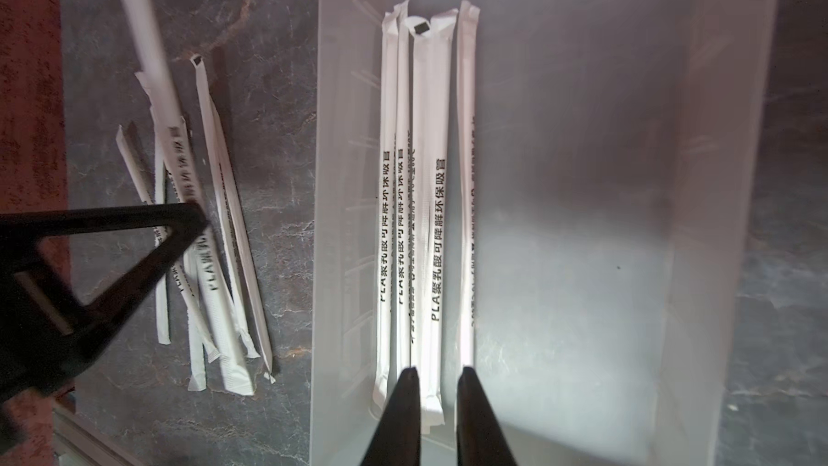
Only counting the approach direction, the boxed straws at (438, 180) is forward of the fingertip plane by 10.9 cm.
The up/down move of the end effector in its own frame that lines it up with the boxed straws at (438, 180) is 2.2 cm up.
